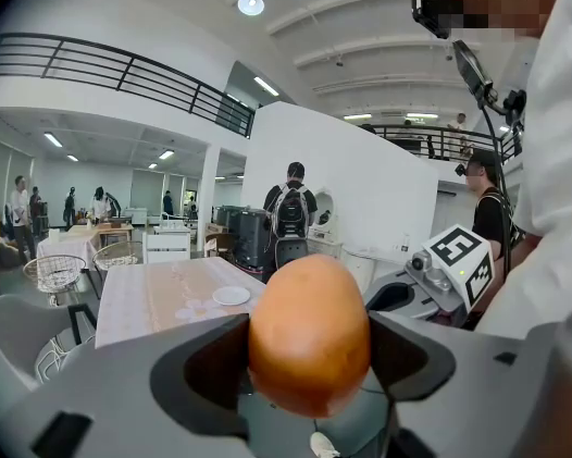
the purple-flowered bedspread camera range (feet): Purple-flowered bedspread not found.
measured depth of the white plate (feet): 2.1
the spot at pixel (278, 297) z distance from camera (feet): 0.3
